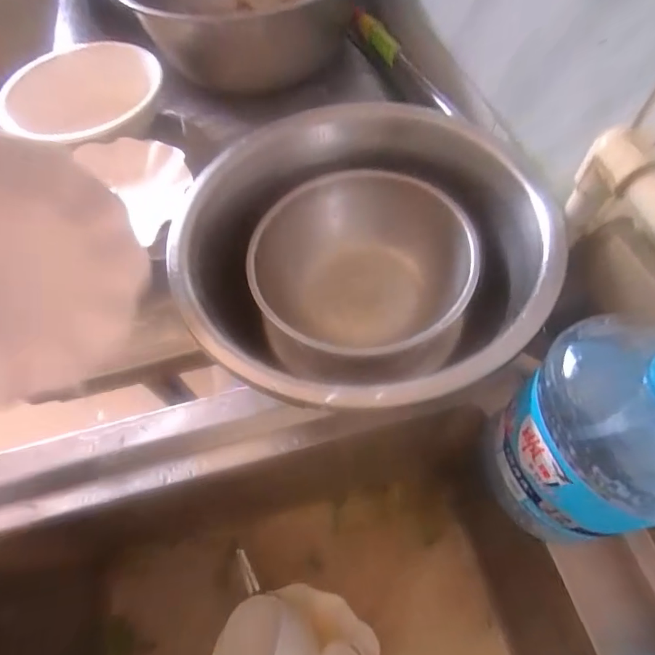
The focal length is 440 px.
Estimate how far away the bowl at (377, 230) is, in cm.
48.4
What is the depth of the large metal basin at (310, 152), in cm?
43.8
